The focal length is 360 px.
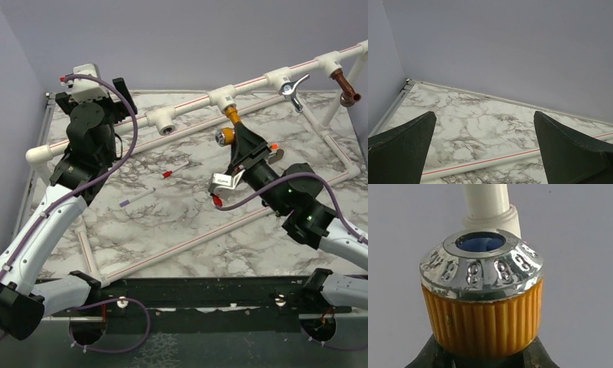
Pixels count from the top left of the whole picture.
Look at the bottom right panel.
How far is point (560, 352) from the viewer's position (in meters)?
0.64

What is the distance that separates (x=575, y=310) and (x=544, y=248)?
4.90 inches

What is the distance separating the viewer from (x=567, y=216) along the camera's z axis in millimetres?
605

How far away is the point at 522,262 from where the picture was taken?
0.10m

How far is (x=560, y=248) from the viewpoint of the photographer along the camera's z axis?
61.3cm

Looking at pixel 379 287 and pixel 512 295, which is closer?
pixel 512 295

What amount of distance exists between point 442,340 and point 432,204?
0.52m

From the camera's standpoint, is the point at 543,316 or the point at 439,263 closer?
the point at 439,263

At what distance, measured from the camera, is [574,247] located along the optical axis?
0.61 m

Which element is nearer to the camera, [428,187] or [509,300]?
[509,300]

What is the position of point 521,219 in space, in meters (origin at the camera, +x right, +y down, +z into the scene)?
(0.054, -0.096, 0.608)

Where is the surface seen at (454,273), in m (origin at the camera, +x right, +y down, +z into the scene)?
(-0.010, -0.001, 0.100)

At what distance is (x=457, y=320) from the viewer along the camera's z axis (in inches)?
3.96

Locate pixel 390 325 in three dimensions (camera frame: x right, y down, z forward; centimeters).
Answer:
(-17.7, 8.7, 63.2)

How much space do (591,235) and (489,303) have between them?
1.794ft

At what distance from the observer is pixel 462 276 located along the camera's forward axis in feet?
0.32

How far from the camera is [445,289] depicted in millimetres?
98

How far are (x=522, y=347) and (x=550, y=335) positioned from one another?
0.54 meters

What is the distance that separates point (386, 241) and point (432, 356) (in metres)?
0.54

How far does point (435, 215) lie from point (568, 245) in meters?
0.23

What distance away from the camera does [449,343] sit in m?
0.11
